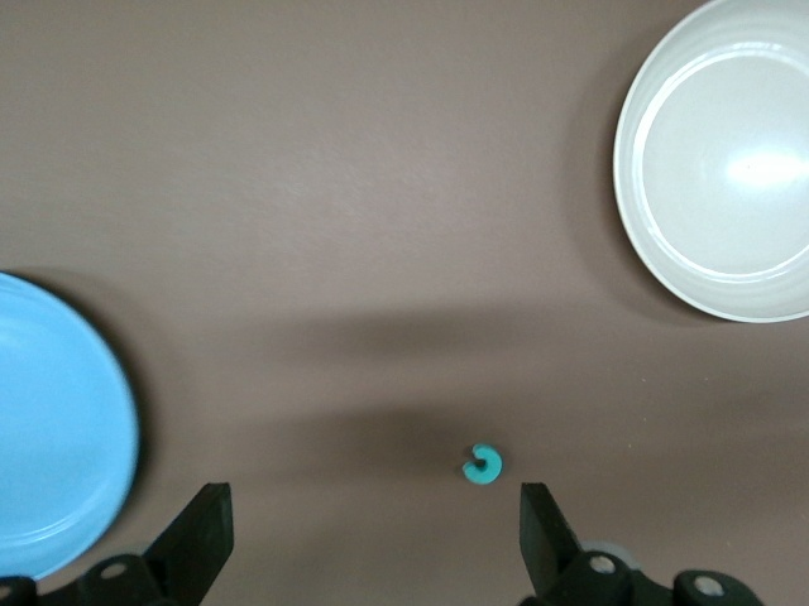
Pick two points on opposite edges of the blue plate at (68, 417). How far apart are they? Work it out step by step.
Physical size ≈ 15.8 cm
Opposite edges: (68, 307), (68, 562)
Size in the image = 562 - 307 = 255 px
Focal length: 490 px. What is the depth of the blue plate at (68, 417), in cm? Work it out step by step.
Depth = focal length × physical size / size in the image = 490 × 15.8 / 255 = 30.4 cm
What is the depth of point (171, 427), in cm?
31.5
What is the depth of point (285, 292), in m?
0.311
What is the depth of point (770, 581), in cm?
35.1
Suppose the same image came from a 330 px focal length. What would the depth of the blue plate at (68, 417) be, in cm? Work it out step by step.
Depth = focal length × physical size / size in the image = 330 × 15.8 / 255 = 20.4 cm
